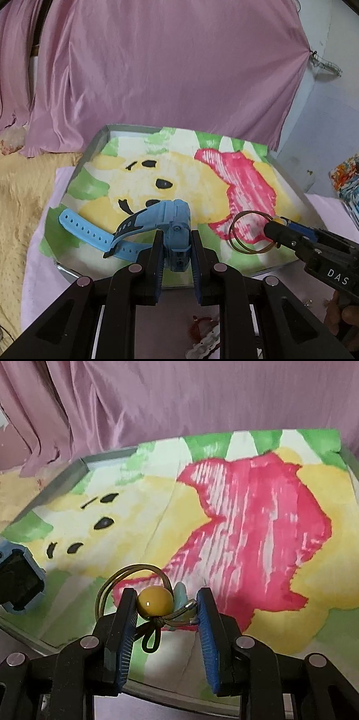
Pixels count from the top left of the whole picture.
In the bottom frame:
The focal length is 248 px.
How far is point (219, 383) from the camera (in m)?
0.703
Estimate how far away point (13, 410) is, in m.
1.260
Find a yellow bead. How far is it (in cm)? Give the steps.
Position in the image: (156, 603)
Opposite edges: (153, 585), (156, 616)
Apparent span = √((156 − 153)² + (616 − 585)²) = 31 px
Physical span ≈ 1.5 cm
Depth = focal length × physical span / apparent span = 248 × 1.5 / 31 = 12.0 cm
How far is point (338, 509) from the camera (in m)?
0.171
